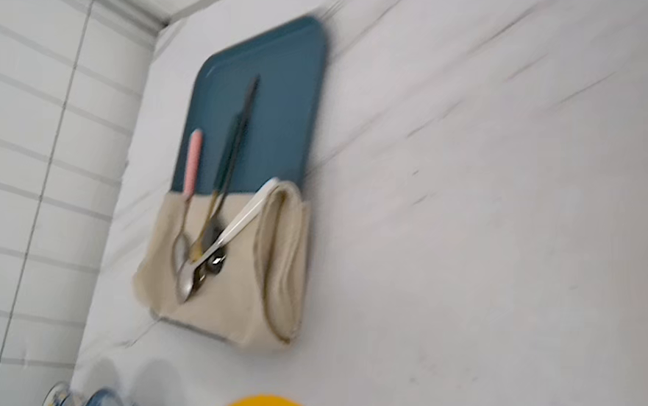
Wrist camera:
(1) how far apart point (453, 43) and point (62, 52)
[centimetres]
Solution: 57.6 cm
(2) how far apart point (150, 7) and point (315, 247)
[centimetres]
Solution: 53.9 cm
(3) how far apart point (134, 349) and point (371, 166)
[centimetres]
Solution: 38.5 cm
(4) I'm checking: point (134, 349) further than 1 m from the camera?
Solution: no
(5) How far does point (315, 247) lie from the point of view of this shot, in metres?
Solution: 0.436 m
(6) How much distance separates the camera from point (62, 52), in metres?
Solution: 0.698 m
